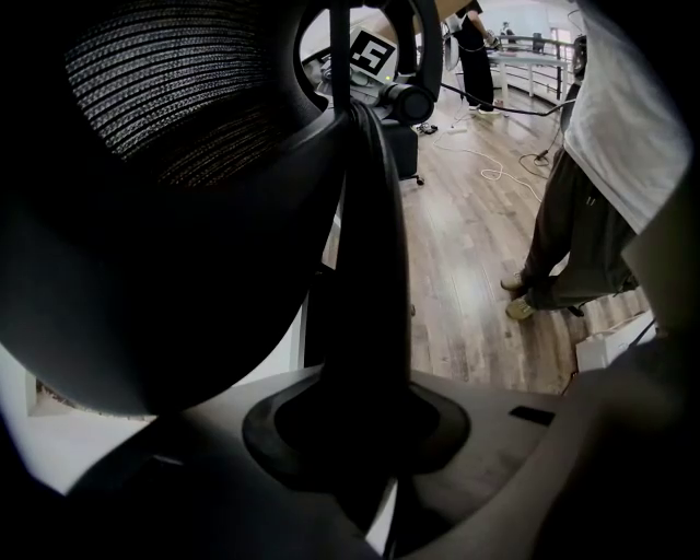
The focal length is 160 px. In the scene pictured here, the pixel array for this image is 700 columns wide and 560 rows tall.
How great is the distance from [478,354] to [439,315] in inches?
12.81

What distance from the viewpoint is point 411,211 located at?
1315 mm

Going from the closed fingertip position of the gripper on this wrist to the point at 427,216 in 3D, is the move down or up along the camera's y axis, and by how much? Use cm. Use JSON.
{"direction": "up", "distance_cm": 58.7}

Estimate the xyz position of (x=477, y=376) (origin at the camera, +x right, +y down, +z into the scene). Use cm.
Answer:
(68.9, 52.7, 69.9)

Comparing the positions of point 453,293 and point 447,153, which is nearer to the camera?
point 453,293

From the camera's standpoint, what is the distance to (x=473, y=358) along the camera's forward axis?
0.748m

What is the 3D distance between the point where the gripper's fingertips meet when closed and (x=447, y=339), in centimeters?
97.2

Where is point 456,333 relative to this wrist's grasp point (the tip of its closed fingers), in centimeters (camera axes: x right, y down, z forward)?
(60.3, 25.0, 73.4)

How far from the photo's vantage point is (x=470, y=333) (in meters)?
0.804

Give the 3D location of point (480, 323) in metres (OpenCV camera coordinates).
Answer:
(0.743, 0.243, 0.794)

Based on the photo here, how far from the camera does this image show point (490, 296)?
0.810 metres

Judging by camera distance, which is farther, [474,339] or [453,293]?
[453,293]

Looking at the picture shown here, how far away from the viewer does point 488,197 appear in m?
1.002

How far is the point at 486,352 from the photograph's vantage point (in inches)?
28.44

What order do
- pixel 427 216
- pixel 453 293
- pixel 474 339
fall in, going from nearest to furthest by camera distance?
pixel 474 339 → pixel 453 293 → pixel 427 216

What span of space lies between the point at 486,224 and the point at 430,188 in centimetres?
61.6

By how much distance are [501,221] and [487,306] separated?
0.648 m

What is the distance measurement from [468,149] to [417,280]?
5.283 ft

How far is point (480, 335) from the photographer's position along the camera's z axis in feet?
2.532

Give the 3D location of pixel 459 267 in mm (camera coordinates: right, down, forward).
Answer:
(707, -90, 965)

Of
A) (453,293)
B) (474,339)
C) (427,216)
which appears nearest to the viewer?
(474,339)

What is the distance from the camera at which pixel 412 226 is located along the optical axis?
4.119 feet

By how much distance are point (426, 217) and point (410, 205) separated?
0.212 metres

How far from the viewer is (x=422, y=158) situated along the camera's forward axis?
1.504 m

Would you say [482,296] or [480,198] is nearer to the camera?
[482,296]

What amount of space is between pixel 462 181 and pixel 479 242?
2.198ft
